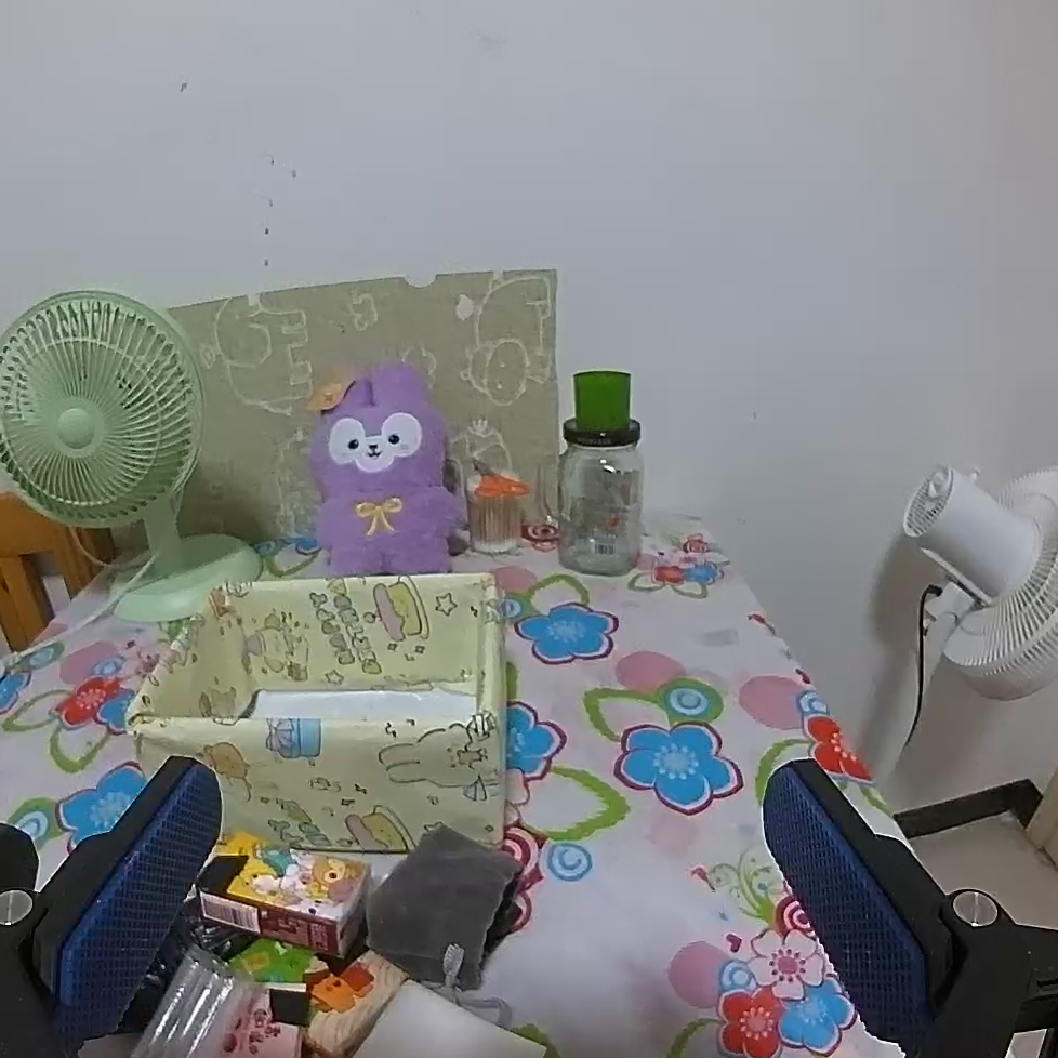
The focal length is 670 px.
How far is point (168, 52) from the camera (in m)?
0.495
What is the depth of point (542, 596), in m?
0.601
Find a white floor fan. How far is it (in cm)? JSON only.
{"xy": [1033, 554], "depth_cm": 55.6}
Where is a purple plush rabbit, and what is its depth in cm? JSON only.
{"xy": [378, 452], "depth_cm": 61.8}
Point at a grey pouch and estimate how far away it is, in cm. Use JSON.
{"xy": [444, 896], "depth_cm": 27.2}
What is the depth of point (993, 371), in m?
0.665
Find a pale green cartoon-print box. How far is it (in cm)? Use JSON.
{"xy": [312, 783], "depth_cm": 31.4}
